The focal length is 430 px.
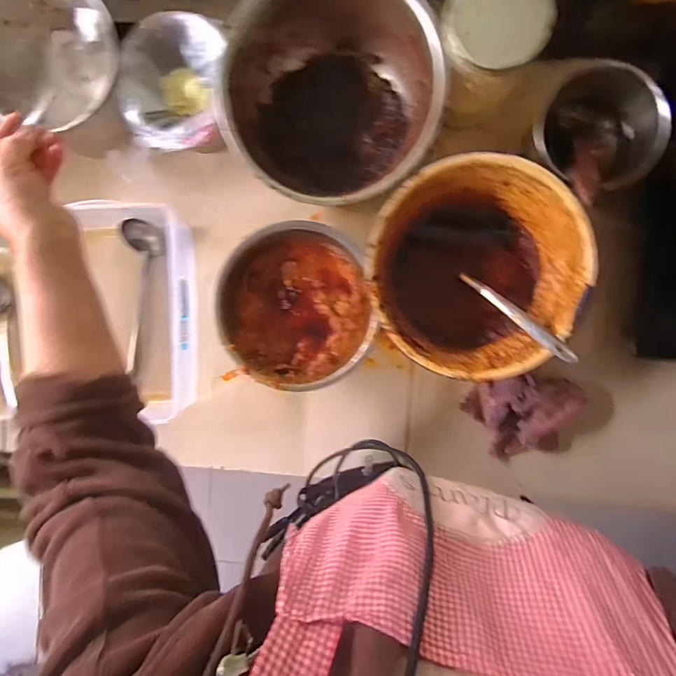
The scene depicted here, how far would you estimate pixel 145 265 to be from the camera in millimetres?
620

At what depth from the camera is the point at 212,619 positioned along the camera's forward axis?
0.782 ft

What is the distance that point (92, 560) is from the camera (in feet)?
0.932

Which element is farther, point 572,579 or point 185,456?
point 185,456

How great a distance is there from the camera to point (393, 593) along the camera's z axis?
0.264 meters

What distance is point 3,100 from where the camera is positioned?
1.834 feet

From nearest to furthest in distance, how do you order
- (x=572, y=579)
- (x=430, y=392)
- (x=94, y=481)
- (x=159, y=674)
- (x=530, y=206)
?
(x=159, y=674), (x=572, y=579), (x=94, y=481), (x=530, y=206), (x=430, y=392)

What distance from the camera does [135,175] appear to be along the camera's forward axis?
59.2 cm

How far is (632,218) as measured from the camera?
569 mm

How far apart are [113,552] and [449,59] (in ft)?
1.786

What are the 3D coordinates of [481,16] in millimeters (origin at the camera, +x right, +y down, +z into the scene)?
(145, -324, 433)

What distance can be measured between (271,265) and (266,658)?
46.8 cm

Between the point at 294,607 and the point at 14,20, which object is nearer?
the point at 294,607

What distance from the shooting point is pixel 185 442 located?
2.063 feet

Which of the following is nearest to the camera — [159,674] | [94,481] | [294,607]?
[159,674]

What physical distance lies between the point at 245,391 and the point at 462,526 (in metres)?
0.392

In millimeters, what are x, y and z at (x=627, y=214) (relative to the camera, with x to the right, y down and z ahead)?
(387, -165, 575)

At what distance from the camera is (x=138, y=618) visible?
0.262 meters

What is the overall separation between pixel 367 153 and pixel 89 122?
1.207 ft

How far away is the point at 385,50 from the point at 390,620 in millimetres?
630

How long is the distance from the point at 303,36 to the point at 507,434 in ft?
1.958

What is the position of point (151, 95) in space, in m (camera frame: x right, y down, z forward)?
(-0.238, -0.310, 0.550)
